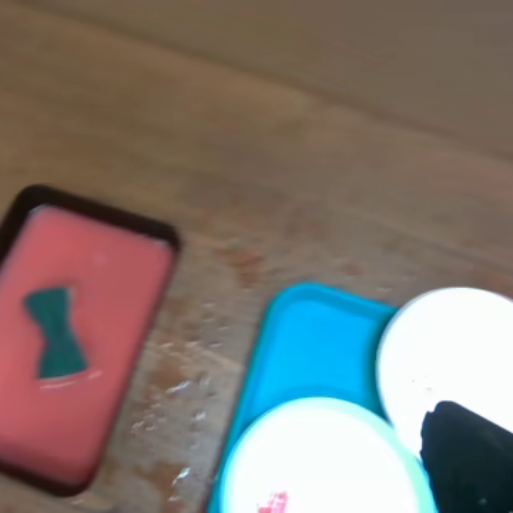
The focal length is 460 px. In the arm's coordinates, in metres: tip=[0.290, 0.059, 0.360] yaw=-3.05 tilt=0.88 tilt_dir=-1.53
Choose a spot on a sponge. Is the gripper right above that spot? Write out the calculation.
Sponge: pixel (49, 301)
Going straight down, the gripper lands at: (173, 457)
Error right in the picture ≈ -0.133 m
Error up in the picture ≈ 0.147 m
Picture right, in the arm's axes = (cos(yaw), sin(yaw)) = (cos(-3.05), sin(-3.05)) = (-0.996, -0.091)
Picture up, in the arm's axes = (-sin(yaw), cos(yaw)) = (0.091, -0.996)
Move = error right * picture right + error up * picture up = -0.133 * (-0.996, -0.091) + 0.147 * (0.091, -0.996) = (0.146, -0.134) m
Target = tip + move = (0.290, 0.059) + (0.146, -0.134) = (0.436, -0.075) m
Distance to move = sqrt(0.146^2 + (-0.134)^2) = 0.198 m
Lined up (within 0.02 m)? 0.198 >= 0.02, so no
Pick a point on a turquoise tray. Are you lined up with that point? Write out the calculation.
Turquoise tray: pixel (318, 315)
Going straight down, the gripper lands at: (173, 457)
Error right in the picture ≈ 0.148 m
Error up in the picture ≈ 0.139 m
Picture right, in the arm's axes = (cos(yaw), sin(yaw)) = (cos(-3.05), sin(-3.05)) = (-0.996, -0.091)
Picture up, in the arm's axes = (-sin(yaw), cos(yaw)) = (0.091, -0.996)
Move = error right * picture right + error up * picture up = 0.148 * (-0.996, -0.091) + 0.139 * (0.091, -0.996) = (-0.135, -0.152) m
Target = tip + move = (0.290, 0.059) + (-0.135, -0.152) = (0.155, -0.093) m
Distance to move = sqrt((-0.135)^2 + (-0.152)^2) = 0.203 m
Lined up (within 0.02 m)? 0.203 >= 0.02, so no
